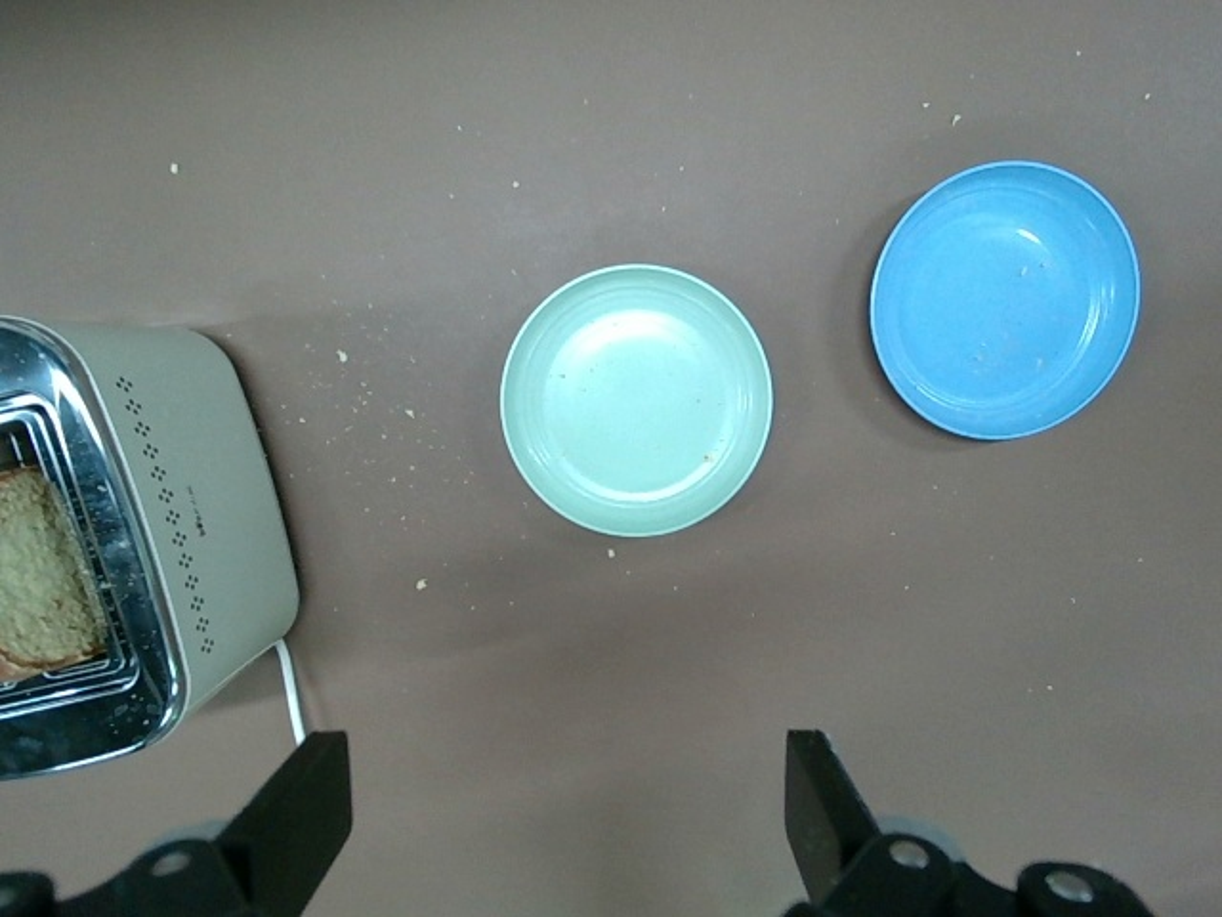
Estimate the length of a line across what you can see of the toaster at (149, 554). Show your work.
True size ≈ 25.0 cm
Opposite edges: (149, 329), (149, 744)
Apparent size = 744 - 329 = 415 px
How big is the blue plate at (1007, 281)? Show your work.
True size ≈ 19.8 cm
Opposite edges: (1005, 163), (1005, 438)
Apparent size = 438 - 163 = 275 px
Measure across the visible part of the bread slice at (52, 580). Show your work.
True size ≈ 9.5 cm
Opposite edges: (52, 488), (52, 669)
Apparent size = 669 - 488 = 181 px
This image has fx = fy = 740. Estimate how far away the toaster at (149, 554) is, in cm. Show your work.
Depth = focal length · true size / apparent size = 740 · 25.0 / 415 = 44.6 cm
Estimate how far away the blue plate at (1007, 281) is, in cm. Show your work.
Depth = focal length · true size / apparent size = 740 · 19.8 / 275 = 53.3 cm
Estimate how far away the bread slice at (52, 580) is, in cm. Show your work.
Depth = focal length · true size / apparent size = 740 · 9.5 / 181 = 38.8 cm
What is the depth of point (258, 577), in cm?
50.5
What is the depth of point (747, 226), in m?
0.541
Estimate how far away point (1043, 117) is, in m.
0.530
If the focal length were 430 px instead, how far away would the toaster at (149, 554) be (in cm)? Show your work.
Depth = focal length · true size / apparent size = 430 · 25.0 / 415 = 25.9 cm
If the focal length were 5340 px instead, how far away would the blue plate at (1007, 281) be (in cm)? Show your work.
Depth = focal length · true size / apparent size = 5340 · 19.8 / 275 = 384.5 cm
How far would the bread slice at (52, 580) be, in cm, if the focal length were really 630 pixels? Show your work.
Depth = focal length · true size / apparent size = 630 · 9.5 / 181 = 33.1 cm
